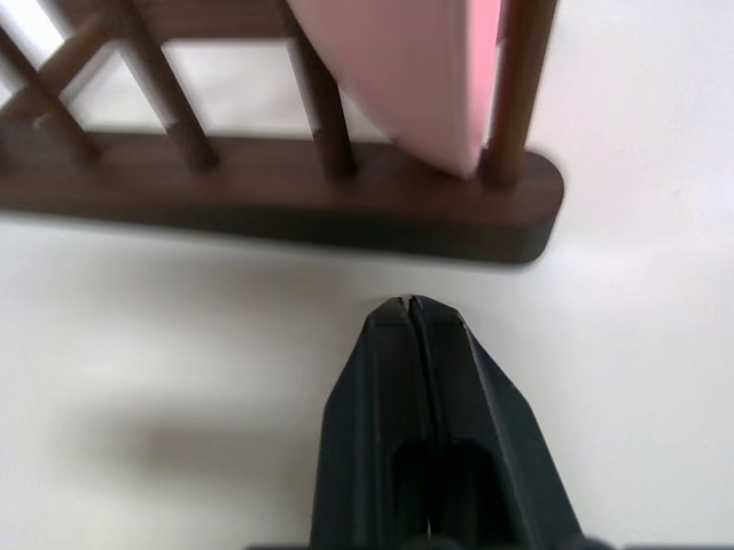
the spot at pixel column 95, row 217 z distance from camera	134 mm.
3D dist the spot at pixel column 492, row 416 to the spot at pixel column 290, row 268	69 mm.
viewer distance to the spot at pixel column 555, row 265	110 mm.
more distant of the spot at pixel column 351, row 160 / the spot at pixel column 492, row 416	The spot at pixel column 351, row 160.
camera depth of the spot at pixel column 290, row 268	117 mm.
